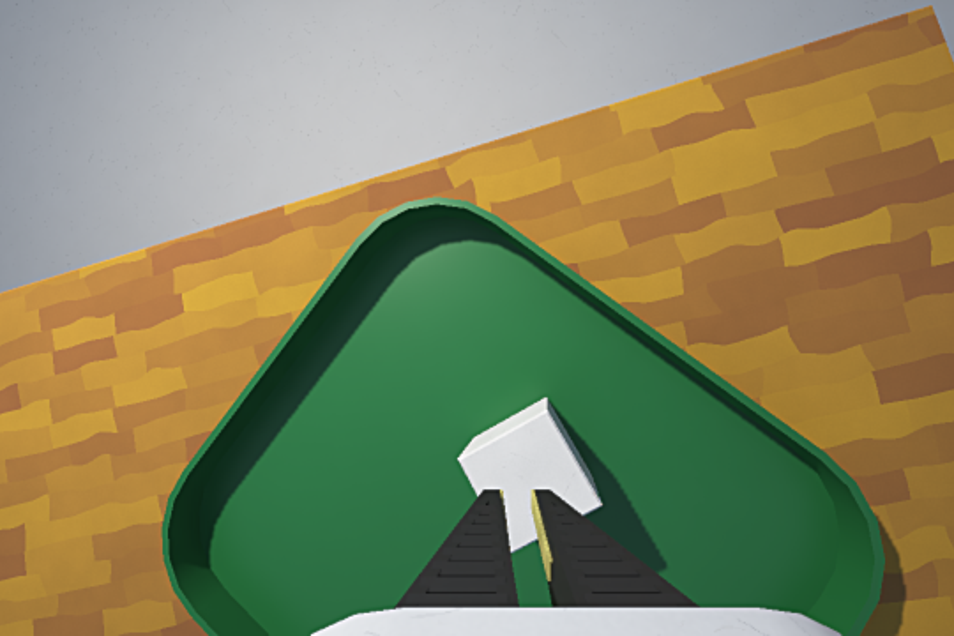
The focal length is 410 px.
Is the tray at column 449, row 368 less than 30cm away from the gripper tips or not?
Yes.
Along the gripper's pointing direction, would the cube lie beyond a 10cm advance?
No.
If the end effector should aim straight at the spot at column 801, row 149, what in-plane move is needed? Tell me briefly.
About 15.8cm right and 12.1cm up.
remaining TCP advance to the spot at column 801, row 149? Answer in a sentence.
I'd say 11.6cm.
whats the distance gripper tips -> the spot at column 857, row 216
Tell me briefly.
22.6cm away.
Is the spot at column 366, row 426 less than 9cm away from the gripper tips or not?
No.
